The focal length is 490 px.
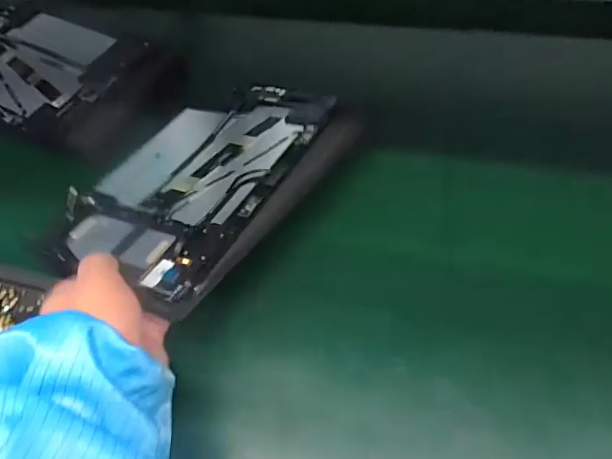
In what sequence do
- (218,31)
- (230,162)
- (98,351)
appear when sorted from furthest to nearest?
(218,31), (230,162), (98,351)

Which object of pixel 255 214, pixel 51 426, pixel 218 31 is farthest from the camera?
pixel 218 31

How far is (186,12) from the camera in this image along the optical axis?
708 mm

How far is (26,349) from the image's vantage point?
9.45 inches

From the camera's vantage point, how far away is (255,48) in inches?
29.37

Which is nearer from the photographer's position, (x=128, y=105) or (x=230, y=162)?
(x=230, y=162)

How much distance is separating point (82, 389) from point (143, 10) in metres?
0.613

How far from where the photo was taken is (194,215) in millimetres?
353

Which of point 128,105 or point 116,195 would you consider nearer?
point 116,195

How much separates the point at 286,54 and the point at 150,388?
0.615 metres

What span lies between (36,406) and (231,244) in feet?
0.482

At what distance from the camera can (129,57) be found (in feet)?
1.663

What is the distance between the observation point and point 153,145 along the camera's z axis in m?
0.437

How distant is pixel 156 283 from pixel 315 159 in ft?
0.509

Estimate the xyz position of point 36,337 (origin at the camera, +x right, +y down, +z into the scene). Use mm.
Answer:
(-131, 53, 240)

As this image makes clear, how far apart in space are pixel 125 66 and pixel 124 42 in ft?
0.136

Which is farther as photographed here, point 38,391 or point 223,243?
point 223,243

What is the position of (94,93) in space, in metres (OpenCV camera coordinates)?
(-0.206, -0.132, 0.481)

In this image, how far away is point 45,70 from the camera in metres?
0.510

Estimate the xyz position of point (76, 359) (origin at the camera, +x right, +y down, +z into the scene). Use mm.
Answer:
(-108, 61, 233)

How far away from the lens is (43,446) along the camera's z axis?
0.695ft

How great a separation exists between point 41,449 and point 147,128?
309 mm

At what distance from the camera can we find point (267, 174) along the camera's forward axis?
372 mm
